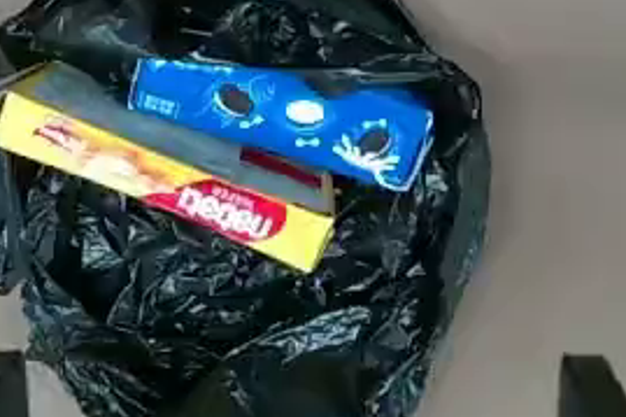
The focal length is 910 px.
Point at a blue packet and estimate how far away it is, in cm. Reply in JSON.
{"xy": [366, 133], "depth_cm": 53.7}
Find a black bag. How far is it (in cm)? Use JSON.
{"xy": [236, 364], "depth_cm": 61.9}
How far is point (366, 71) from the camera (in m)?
0.502
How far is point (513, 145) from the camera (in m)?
0.605
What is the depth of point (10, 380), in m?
0.136
